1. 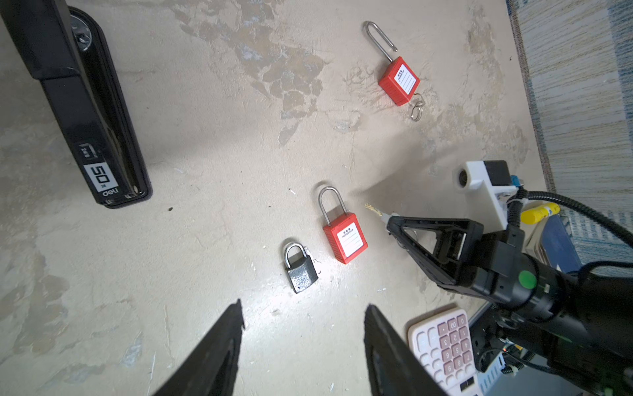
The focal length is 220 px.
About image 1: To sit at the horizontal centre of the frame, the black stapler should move right.
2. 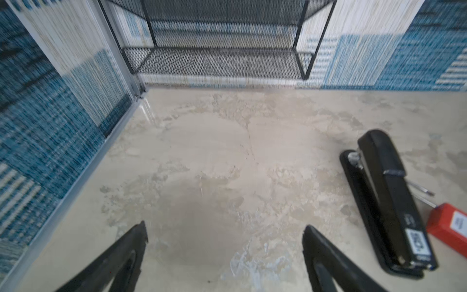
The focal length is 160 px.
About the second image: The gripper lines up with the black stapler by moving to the right.
